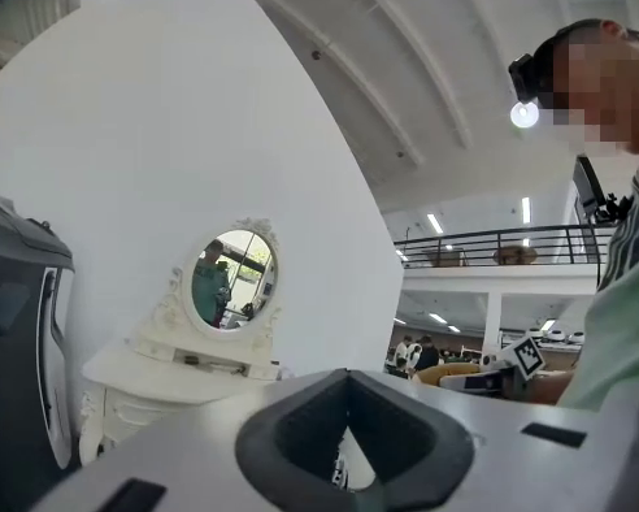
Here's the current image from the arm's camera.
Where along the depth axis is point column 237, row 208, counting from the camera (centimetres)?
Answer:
110.1 centimetres
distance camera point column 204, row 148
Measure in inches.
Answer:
39.4 inches
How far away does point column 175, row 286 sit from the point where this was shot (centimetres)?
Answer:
86.8 centimetres
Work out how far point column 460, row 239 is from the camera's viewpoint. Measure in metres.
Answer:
3.775 metres
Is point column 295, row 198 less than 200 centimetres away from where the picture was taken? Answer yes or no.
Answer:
yes
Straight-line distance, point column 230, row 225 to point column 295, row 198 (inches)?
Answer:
19.2 inches
